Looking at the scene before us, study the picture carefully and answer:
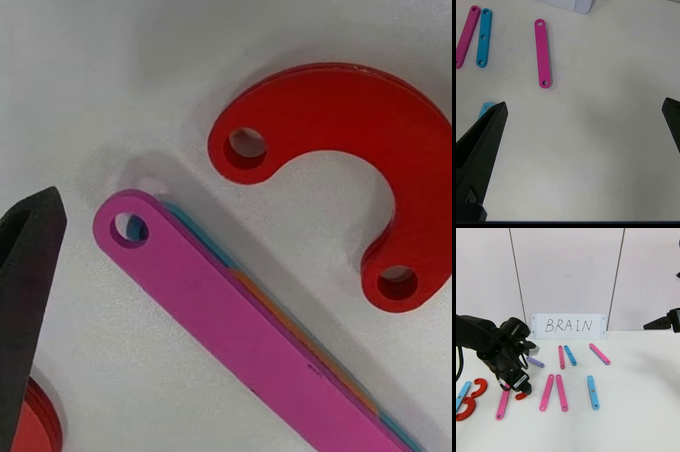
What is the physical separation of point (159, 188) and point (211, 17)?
0.045m

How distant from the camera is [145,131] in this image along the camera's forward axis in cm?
14.9

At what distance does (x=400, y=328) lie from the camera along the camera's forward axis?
16.0cm

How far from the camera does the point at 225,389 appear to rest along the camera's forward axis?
0.179 m

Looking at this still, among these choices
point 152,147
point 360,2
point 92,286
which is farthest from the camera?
point 92,286

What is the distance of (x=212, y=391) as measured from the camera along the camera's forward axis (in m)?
0.180

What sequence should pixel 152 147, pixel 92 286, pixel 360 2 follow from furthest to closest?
1. pixel 92 286
2. pixel 152 147
3. pixel 360 2

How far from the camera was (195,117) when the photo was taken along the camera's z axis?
0.145m

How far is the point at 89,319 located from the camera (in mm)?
177

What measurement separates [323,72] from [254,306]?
0.199 feet

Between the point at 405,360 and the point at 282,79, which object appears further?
the point at 405,360

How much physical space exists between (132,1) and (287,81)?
4.0 centimetres

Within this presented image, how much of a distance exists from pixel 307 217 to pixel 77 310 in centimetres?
7.4

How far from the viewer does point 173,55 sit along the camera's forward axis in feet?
0.459

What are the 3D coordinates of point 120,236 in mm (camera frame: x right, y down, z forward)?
(-27, 3, 153)

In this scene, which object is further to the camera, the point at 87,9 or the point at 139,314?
the point at 139,314

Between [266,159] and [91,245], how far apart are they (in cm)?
5.7

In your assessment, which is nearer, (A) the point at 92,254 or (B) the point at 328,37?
(B) the point at 328,37

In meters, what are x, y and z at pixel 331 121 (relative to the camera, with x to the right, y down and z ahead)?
(0.024, -0.024, 0.134)

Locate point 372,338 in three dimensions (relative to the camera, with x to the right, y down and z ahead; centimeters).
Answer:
(4.1, 3.1, 16.3)

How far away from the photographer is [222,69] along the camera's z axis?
0.455 ft

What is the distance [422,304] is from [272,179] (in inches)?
2.07

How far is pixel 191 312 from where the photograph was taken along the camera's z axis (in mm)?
157
